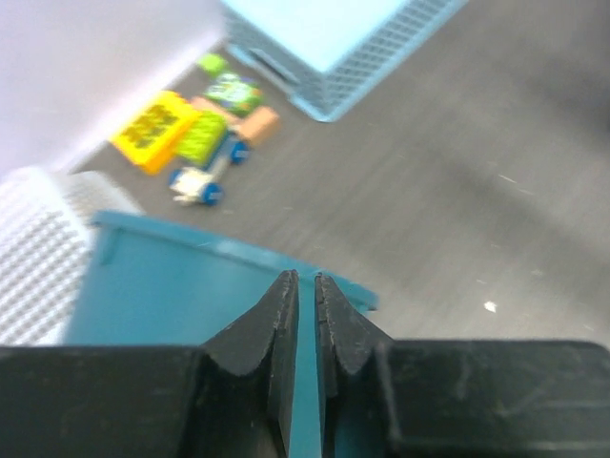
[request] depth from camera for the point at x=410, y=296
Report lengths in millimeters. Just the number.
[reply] 448
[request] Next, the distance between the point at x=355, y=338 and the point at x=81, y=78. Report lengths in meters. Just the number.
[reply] 0.561
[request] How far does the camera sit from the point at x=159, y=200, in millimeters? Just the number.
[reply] 530
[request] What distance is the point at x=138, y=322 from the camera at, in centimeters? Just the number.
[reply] 25.1
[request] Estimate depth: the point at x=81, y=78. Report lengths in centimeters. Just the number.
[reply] 51.7
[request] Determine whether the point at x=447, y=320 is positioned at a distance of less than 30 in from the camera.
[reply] Yes
